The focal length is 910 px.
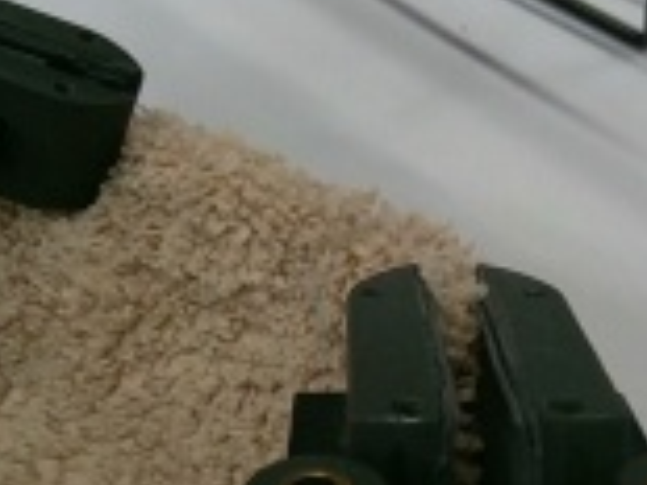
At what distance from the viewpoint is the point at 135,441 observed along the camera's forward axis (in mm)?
131

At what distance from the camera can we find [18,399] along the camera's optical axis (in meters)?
0.139

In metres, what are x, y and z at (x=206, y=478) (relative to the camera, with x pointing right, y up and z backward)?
(-0.016, -0.033, -0.127)

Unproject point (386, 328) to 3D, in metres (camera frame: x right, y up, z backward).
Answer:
(0.006, -0.009, -0.092)

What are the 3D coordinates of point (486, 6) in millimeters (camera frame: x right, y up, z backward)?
(45, 64, -250)

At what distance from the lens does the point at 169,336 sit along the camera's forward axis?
0.138 m

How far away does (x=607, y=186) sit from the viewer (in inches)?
8.04

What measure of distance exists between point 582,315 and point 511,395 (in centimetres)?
11.0

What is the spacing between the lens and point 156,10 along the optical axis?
0.283m

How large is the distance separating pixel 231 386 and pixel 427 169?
10.4cm

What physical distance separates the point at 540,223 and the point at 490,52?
0.191ft

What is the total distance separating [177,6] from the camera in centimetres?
28.2

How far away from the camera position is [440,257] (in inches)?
4.79

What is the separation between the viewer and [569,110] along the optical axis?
220 mm

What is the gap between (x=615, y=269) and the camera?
0.626 feet

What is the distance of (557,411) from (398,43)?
186 millimetres
